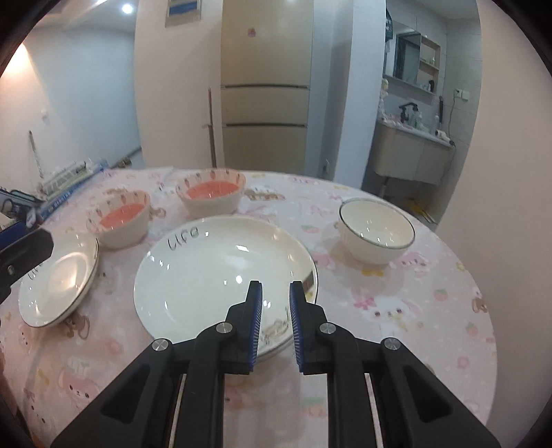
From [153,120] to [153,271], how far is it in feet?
6.105

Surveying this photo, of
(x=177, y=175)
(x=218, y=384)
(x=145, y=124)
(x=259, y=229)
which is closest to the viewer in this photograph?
(x=218, y=384)

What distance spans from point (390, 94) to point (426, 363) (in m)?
2.023

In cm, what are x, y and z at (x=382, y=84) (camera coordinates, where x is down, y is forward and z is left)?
(-101.9, 105.2, -73.7)

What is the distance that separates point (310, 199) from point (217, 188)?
18.7cm

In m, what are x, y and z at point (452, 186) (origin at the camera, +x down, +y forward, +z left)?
(-0.427, 1.419, -1.634)

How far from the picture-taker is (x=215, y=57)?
1.173 metres

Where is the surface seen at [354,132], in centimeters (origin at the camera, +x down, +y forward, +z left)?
(-67.4, 125.1, -53.6)

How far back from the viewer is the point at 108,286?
221 mm

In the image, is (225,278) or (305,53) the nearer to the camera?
(225,278)

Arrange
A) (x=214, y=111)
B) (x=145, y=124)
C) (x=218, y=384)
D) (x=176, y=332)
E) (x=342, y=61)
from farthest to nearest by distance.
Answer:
(x=145, y=124), (x=214, y=111), (x=342, y=61), (x=176, y=332), (x=218, y=384)

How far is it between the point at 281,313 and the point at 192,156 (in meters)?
1.816

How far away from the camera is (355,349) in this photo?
6.4cm

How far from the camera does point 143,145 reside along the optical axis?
1.600 meters

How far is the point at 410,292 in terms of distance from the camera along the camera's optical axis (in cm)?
24.7

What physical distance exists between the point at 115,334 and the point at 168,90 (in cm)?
186.4

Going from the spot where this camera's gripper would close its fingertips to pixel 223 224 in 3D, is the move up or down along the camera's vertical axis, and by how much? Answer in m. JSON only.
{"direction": "up", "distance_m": 0.048}

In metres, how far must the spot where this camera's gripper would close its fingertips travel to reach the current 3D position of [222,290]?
0.131

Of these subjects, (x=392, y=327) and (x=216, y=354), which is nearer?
(x=216, y=354)

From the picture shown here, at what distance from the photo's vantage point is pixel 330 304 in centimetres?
23.6

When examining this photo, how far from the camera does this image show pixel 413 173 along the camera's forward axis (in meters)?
1.429

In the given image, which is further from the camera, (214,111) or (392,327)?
(214,111)

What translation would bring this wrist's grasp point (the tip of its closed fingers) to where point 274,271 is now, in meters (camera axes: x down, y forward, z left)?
(0.012, 0.127, 0.003)

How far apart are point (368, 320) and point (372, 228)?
15.3 centimetres

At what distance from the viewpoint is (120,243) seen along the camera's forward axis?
25.6 centimetres

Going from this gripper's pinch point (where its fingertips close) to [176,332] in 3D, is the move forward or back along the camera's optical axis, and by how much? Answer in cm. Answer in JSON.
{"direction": "forward", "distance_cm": 5.3}

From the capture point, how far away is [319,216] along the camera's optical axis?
1.253 feet
